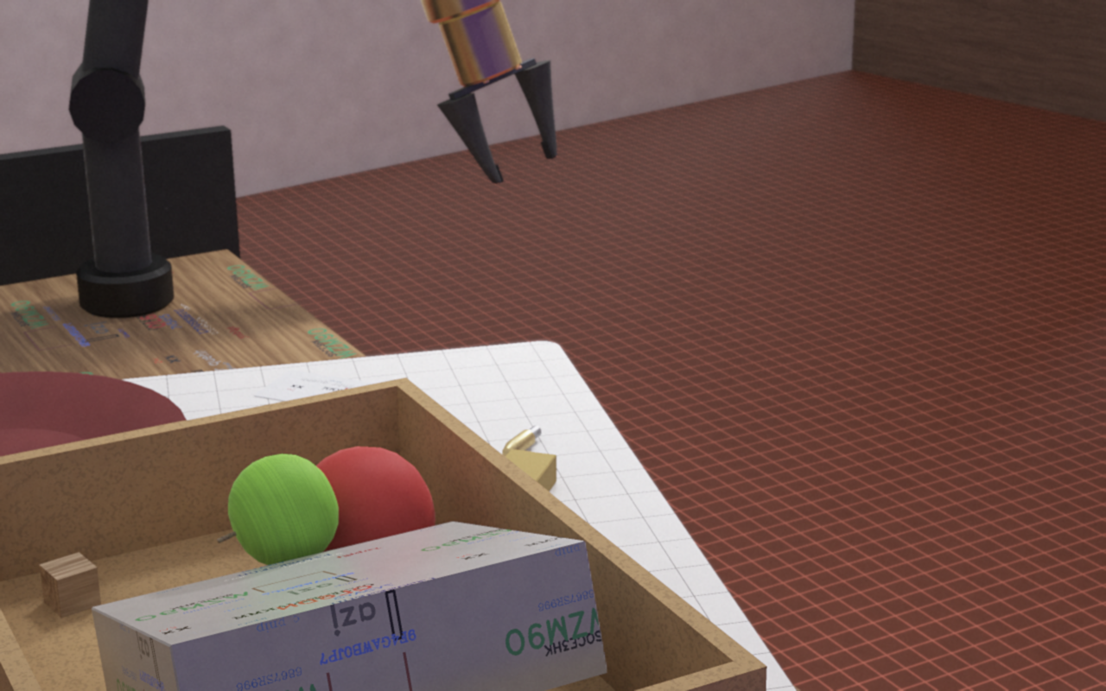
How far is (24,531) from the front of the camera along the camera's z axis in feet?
3.402

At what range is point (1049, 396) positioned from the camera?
2944mm

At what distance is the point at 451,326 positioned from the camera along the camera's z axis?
10.774 ft

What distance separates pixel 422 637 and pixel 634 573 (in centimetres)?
13.5

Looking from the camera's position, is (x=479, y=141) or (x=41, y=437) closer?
(x=41, y=437)

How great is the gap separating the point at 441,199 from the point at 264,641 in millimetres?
3325

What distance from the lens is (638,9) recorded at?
471.8 cm

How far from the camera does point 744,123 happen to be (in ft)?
15.426

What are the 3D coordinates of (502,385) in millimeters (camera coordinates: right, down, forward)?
(-37, 29, 1323)

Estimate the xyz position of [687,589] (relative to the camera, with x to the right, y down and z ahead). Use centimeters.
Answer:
(7.6, 13.9, 102.9)

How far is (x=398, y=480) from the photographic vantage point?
0.992m

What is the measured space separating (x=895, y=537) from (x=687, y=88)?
103.03 inches

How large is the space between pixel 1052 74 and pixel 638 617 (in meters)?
4.183

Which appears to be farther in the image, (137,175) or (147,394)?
(137,175)

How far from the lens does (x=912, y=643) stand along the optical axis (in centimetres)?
221.0

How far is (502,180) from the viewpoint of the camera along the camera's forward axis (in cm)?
152.2

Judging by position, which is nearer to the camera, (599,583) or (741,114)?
(599,583)
